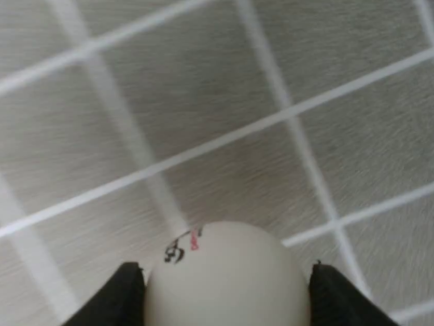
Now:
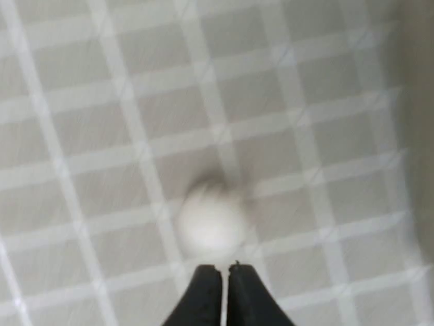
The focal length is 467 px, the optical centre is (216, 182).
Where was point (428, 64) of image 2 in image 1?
out of view
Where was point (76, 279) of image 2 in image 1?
out of view
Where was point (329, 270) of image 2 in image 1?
out of view
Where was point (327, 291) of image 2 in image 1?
out of view
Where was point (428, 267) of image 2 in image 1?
out of view
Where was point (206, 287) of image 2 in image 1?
on the gripper
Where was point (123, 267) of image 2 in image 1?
out of view
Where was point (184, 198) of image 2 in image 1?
out of view
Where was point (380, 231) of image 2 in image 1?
out of view
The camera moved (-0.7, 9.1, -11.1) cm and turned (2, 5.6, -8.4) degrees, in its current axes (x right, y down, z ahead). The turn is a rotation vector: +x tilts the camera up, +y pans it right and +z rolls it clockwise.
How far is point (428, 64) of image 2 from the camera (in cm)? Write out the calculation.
In image 1: out of view, so can't triangulate
Estimated depth ≈ 28.1 cm
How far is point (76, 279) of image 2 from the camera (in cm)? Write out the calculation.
In image 1: out of view, so can't triangulate
Estimated depth ≈ 27.8 cm
